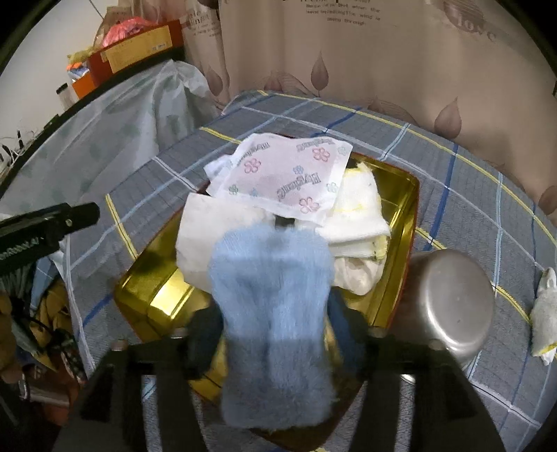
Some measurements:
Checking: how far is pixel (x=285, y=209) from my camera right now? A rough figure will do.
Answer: roughly 0.15 m
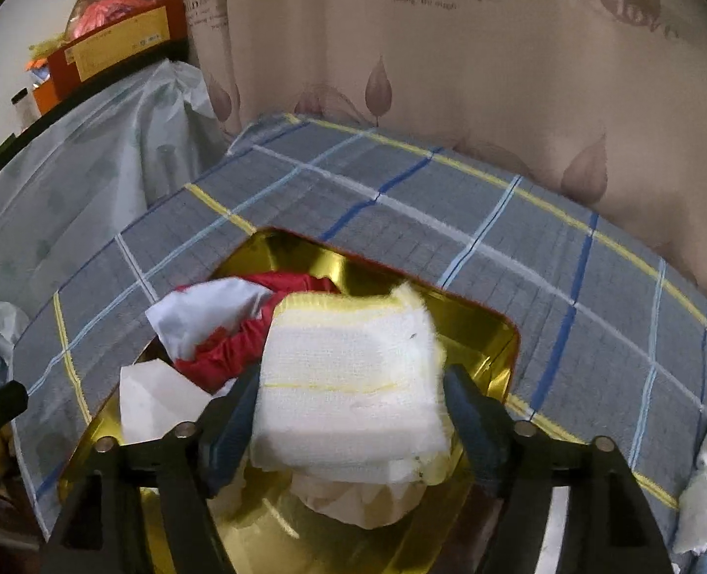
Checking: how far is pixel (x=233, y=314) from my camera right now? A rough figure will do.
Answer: roughly 0.15 m
